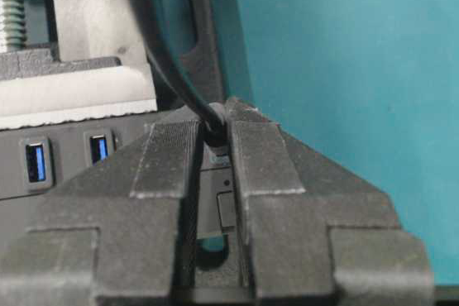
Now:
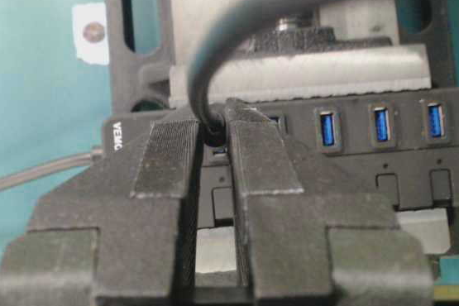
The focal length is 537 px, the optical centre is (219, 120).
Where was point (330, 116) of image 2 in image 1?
[41, 147]
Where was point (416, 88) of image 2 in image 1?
[141, 111]
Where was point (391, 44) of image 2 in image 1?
[120, 64]
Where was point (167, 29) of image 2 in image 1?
out of view
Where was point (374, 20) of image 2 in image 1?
[120, 41]
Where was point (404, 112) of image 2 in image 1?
[126, 139]
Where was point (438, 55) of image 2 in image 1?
[206, 77]
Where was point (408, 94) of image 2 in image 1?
[132, 119]
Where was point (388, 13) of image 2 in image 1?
[135, 34]
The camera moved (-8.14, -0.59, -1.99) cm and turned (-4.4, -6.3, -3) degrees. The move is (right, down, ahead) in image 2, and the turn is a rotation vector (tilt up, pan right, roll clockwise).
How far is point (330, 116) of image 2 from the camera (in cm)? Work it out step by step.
Match in image 1: (41, 147)
Lens distortion: small
With the camera's turn undone = (41, 147) rotated by (4.4, 6.3, 3) degrees = (104, 98)
Shift in x = 104 - 330 = -226 px
Pixels from centre = 104 - 219 = -115 px
Depth = (focal length × move right - pixels from centre × move ahead) / shift = (537 × (-8.14) - (-115) × (-1.99)) / (-226) = (-4371.18 - 228.85) / (-226) = -4600.03 / (-226) = 20.4 cm
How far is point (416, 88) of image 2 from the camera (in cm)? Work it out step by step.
Match in image 1: (141, 111)
Lens distortion: small
With the camera's turn undone = (141, 111) rotated by (4.4, 6.3, 3) degrees = (202, 67)
Shift in x = 202 - 416 = -214 px
Pixels from centre = 202 - 219 = -17 px
Depth = (focal length × move right - pixels from centre × move ahead) / shift = (537 × (-8.14) - (-17) × (-1.99)) / (-214) = (-4371.18 - 33.83) / (-214) = -4405.01 / (-214) = 20.6 cm
